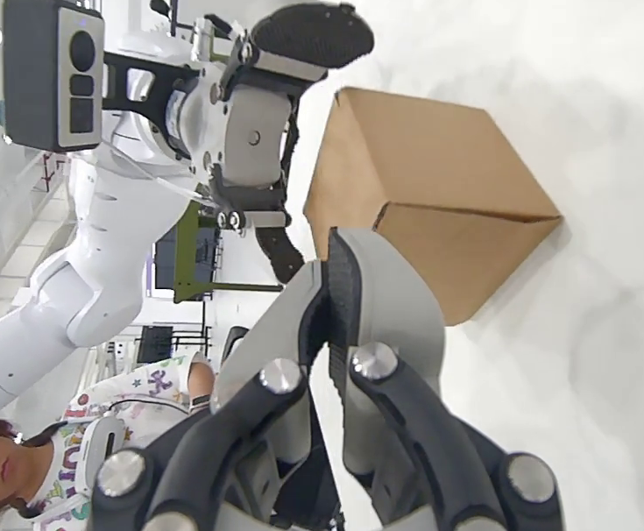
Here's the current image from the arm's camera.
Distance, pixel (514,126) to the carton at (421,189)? around 7.8 centimetres
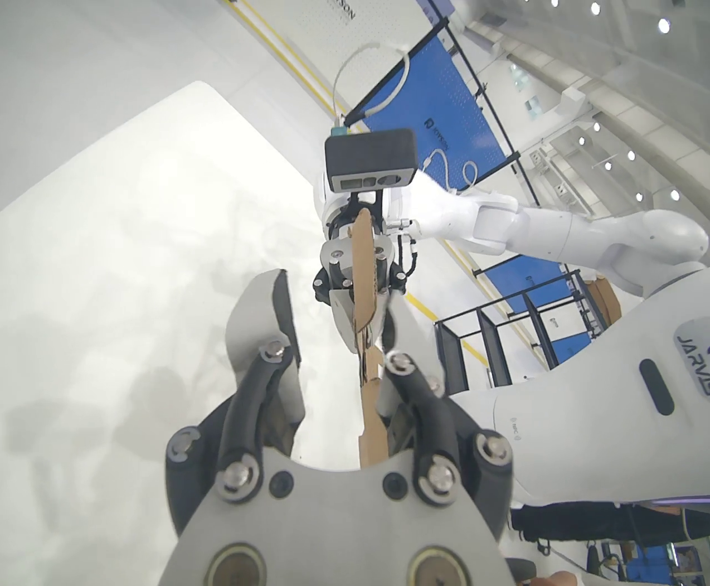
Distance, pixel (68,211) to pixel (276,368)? around 34.1 centimetres
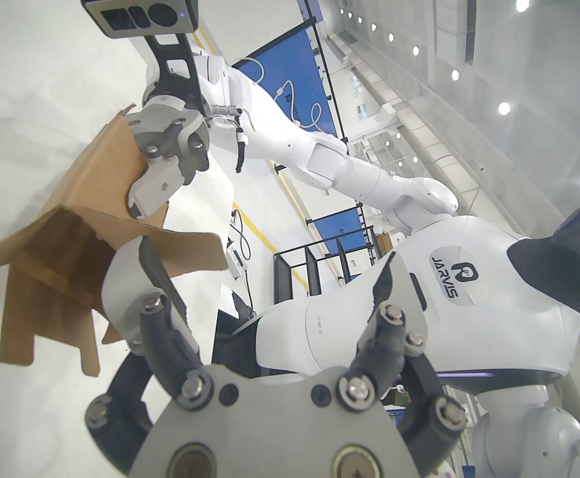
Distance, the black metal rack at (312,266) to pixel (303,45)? around 234.1 centimetres
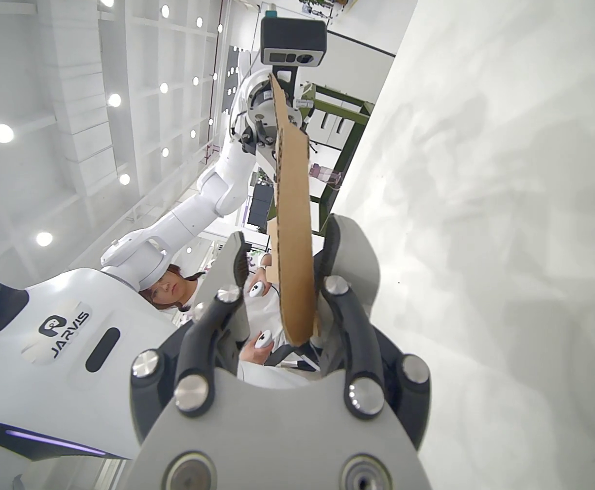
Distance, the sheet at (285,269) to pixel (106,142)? around 530.3 centimetres
